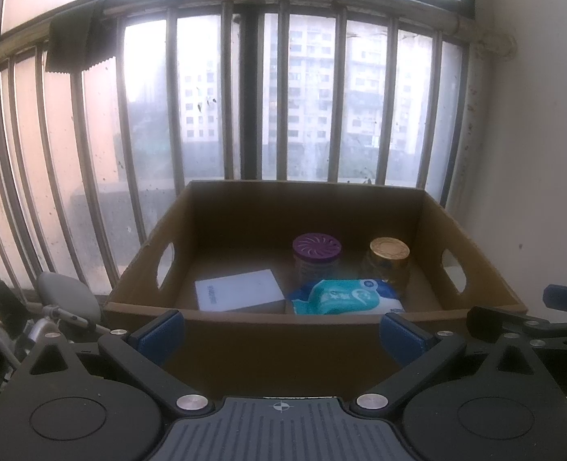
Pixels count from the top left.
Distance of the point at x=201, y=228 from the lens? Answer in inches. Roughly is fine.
18 in
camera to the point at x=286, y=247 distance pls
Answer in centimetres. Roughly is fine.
49 cm
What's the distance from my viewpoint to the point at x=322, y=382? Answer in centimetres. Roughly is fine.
23 cm
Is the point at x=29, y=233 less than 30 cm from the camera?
No
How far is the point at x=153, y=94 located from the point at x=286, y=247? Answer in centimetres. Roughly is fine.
45 cm
